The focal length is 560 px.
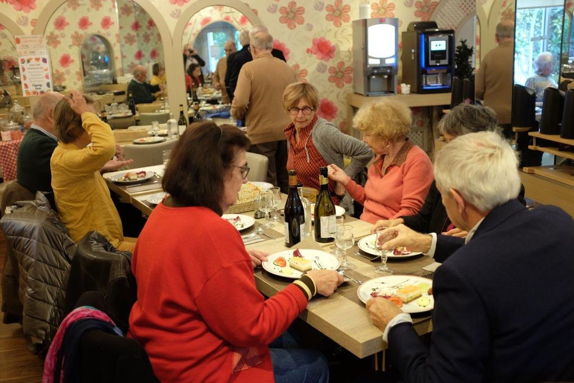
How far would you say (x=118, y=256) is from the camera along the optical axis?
6.29 feet

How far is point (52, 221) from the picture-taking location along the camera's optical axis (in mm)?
2592

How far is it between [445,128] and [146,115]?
452cm

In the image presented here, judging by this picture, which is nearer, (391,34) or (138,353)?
(138,353)

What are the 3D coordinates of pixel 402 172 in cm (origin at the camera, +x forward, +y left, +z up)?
(280, -57, 10)

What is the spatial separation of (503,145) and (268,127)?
365 centimetres

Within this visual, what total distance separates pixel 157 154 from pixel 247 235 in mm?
2427

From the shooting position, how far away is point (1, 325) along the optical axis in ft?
12.0

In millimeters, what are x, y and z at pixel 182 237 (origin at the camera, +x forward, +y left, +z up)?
(1567, 290, -129)

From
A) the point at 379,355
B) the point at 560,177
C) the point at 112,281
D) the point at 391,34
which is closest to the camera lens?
the point at 112,281

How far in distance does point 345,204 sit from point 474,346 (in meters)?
2.17

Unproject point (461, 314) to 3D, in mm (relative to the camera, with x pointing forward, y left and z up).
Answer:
(1293, -400, -281)

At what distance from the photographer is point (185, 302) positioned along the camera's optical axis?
5.10ft

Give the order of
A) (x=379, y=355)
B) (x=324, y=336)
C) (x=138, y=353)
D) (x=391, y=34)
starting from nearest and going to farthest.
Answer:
(x=138, y=353)
(x=379, y=355)
(x=324, y=336)
(x=391, y=34)

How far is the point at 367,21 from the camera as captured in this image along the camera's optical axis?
6.15 meters

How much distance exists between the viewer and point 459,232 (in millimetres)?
2201

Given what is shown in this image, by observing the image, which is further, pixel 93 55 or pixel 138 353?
pixel 93 55

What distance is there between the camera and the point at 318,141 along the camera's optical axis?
3537 millimetres

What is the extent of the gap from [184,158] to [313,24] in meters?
5.26

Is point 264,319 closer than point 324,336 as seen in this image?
Yes

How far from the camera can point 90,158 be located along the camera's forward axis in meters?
2.88

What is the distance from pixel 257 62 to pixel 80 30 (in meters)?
2.34

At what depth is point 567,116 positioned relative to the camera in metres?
3.51
